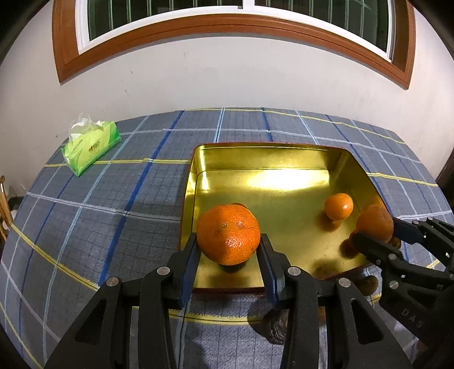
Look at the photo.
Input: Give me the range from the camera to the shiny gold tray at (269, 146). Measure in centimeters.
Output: 22.6
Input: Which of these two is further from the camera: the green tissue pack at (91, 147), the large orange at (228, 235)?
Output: green tissue pack
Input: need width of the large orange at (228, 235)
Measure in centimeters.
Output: 3.9
